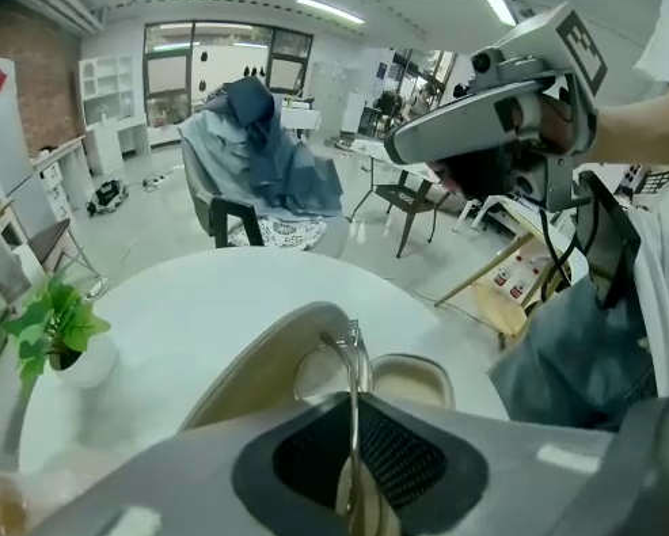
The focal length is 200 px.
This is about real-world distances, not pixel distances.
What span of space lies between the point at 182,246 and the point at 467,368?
5.091 ft

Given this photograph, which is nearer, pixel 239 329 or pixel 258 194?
pixel 239 329

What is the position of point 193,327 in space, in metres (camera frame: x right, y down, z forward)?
(-0.133, 0.053, 0.168)

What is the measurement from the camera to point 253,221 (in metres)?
0.437

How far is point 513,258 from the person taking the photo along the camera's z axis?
2.896 feet

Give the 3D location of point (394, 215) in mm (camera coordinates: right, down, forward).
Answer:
(609, -556, 2056)

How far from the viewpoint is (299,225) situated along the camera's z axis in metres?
0.699

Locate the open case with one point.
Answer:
(251, 375)

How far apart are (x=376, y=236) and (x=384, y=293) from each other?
149.6 centimetres

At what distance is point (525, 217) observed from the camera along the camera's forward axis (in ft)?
1.834

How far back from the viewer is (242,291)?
0.685 ft

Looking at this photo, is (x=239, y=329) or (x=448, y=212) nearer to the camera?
(x=239, y=329)

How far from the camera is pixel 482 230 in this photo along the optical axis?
7.705ft

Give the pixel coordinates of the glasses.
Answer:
(350, 375)

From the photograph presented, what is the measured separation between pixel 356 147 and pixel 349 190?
994mm

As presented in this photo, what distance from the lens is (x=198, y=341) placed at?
0.160m

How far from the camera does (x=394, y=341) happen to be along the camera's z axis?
192mm

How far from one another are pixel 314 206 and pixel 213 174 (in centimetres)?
38.1

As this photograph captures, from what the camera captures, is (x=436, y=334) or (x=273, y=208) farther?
(x=273, y=208)
